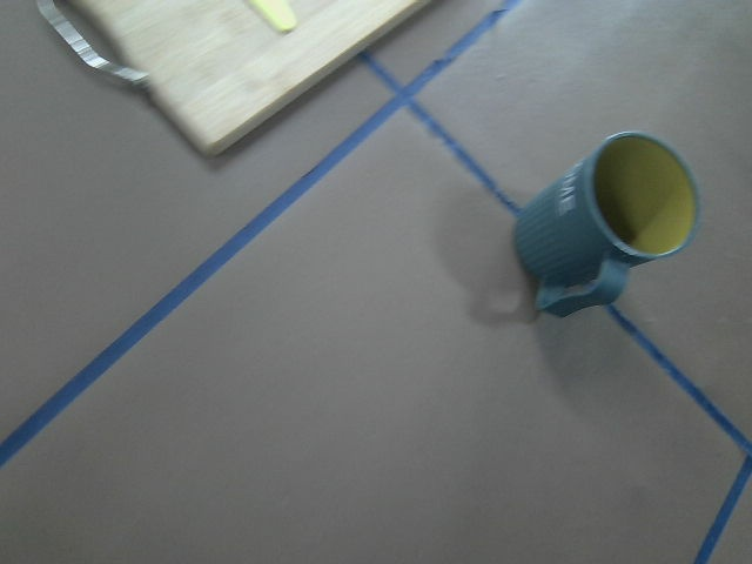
Could you tell me the width of the cup located at (623,210)?
Answer: Approximately 71 mm
How much distance separates the camera from the cup located at (623,210)?
Answer: Approximately 404 mm
